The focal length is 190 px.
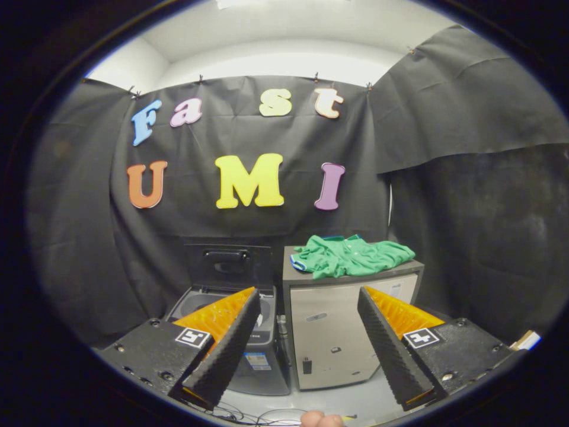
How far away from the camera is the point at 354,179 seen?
1011mm

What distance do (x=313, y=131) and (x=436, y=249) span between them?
3.125 ft

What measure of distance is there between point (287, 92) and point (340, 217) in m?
0.950

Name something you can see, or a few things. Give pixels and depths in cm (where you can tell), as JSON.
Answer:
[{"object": "person", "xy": [322, 420]}, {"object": "small silver-fronted cabinet", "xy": [336, 333], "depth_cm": 40.9}]

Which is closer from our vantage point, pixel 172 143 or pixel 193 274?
pixel 193 274

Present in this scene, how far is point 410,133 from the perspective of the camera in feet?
2.292

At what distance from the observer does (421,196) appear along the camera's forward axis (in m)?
0.748

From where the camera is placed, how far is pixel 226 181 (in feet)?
3.196

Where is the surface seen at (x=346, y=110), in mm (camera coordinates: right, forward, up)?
(362, 990, 750)

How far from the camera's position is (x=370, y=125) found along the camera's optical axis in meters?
1.013

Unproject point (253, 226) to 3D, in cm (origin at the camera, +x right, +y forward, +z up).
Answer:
(-16.3, 100.4, -8.0)

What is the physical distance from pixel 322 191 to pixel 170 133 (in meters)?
1.051

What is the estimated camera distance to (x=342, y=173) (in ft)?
3.273

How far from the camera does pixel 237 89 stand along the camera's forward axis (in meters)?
0.952

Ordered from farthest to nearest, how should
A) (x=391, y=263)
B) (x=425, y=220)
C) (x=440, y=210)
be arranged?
(x=425, y=220) → (x=440, y=210) → (x=391, y=263)

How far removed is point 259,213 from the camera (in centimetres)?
100.0

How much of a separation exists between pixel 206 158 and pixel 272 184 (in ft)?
1.390

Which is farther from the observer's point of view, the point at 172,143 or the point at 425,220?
the point at 172,143
